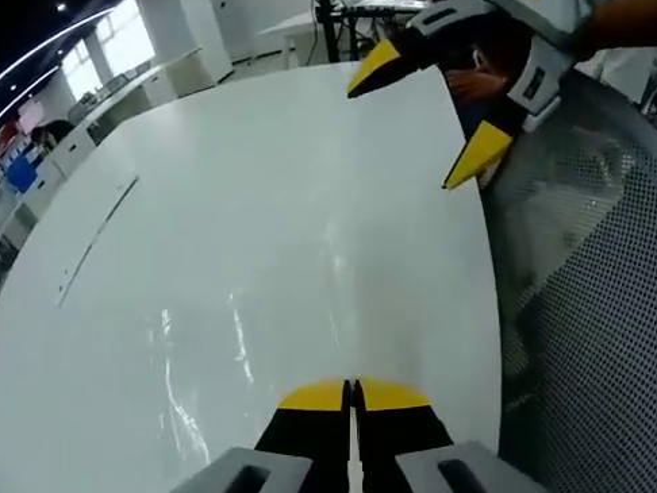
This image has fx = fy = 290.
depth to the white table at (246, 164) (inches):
16
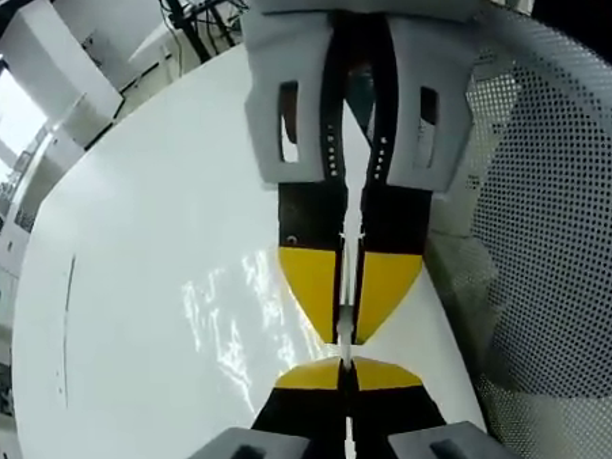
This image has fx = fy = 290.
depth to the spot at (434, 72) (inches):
3
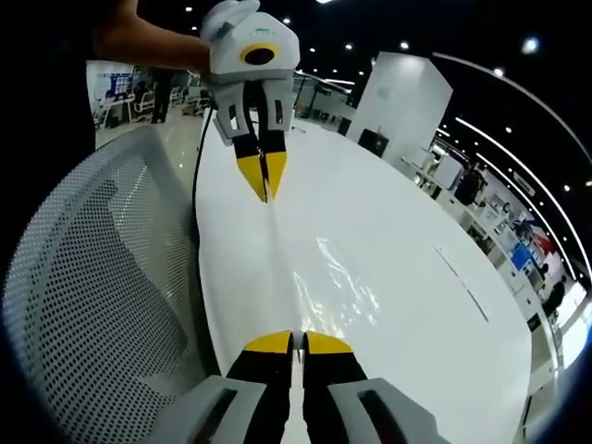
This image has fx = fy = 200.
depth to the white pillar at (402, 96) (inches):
68
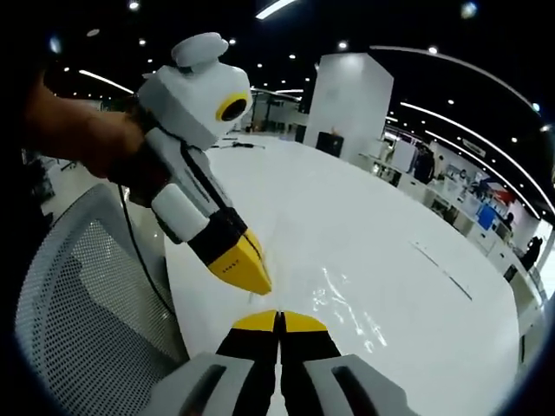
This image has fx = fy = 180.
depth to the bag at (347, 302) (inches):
10
